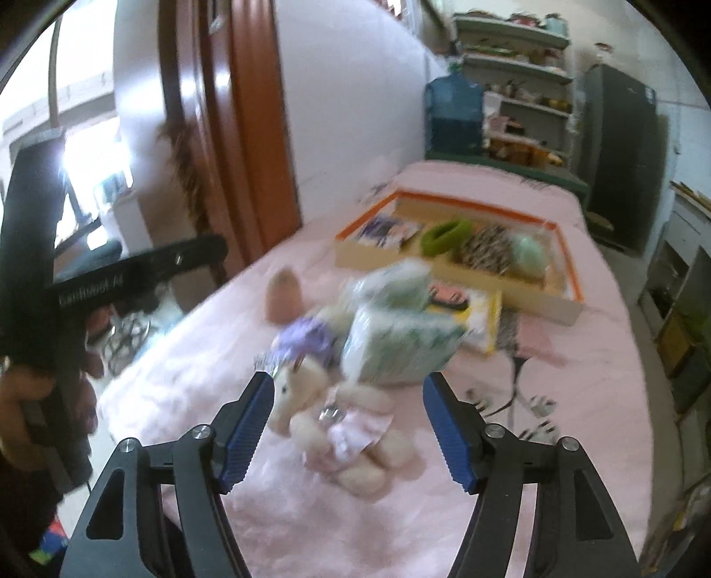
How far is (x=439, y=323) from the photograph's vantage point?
0.177m

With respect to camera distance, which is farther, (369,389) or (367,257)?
(367,257)

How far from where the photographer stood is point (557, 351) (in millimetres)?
207

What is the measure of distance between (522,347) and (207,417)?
0.919 feet

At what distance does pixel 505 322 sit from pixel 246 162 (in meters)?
0.373

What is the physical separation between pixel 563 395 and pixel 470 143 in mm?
1247

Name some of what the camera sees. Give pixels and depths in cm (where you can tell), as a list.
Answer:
- purple plush [307, 340]: 20.7 cm
- pink bed [577, 400]: 16.4 cm
- tissue pack [400, 342]: 16.3 cm
- box [565, 306]: 21.7 cm
- green ring [446, 237]

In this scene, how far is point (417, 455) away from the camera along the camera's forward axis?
159 millimetres

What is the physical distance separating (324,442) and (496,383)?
0.144 metres

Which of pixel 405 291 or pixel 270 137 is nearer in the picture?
pixel 405 291

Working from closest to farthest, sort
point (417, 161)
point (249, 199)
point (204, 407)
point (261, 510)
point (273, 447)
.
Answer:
point (261, 510) → point (273, 447) → point (204, 407) → point (249, 199) → point (417, 161)

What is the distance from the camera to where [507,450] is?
0.205ft

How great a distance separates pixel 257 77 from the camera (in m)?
0.263

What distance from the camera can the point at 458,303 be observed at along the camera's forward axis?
253 millimetres

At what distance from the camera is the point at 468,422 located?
0.078 m

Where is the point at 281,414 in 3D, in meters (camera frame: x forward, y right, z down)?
(0.168, -0.046, 0.073)

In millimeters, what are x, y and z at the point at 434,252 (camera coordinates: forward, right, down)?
(310, 99, -61)

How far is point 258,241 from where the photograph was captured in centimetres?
39.7
